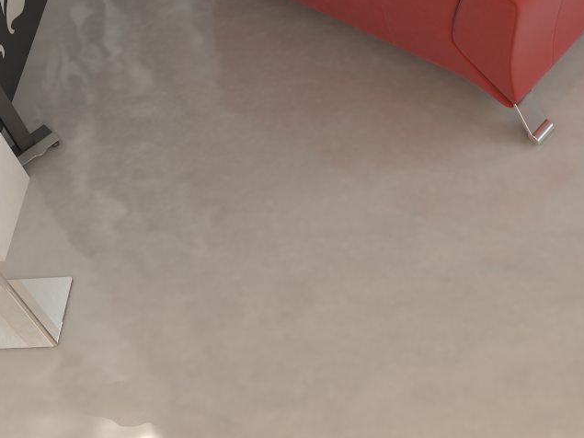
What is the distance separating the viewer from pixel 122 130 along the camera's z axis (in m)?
3.37

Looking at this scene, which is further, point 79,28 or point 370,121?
point 79,28

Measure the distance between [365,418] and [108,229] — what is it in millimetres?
1223

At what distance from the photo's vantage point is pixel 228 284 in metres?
2.84

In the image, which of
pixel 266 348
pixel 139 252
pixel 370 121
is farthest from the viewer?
pixel 370 121

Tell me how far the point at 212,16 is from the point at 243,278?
1.45m

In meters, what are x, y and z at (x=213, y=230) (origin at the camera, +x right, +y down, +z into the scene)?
(-0.29, 0.04, 2.99)

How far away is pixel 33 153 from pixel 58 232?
422 mm

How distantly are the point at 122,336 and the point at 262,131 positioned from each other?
99cm

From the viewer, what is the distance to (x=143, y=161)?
3249 millimetres

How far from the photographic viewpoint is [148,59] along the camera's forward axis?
3615mm

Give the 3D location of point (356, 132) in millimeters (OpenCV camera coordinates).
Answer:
(249, -334, 3159)

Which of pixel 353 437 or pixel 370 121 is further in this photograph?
pixel 370 121

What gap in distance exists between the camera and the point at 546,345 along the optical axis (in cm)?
252

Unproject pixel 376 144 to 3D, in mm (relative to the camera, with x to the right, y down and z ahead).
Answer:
(322, -283, 3106)

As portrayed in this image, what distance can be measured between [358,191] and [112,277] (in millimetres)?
941

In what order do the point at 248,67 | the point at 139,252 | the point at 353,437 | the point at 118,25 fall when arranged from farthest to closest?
1. the point at 118,25
2. the point at 248,67
3. the point at 139,252
4. the point at 353,437

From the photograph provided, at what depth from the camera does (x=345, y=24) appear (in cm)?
354

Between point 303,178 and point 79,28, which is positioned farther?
point 79,28

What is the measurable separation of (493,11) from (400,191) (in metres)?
0.73

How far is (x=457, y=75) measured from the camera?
3.25 m

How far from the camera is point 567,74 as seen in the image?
3161 mm

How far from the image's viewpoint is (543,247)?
8.94 ft
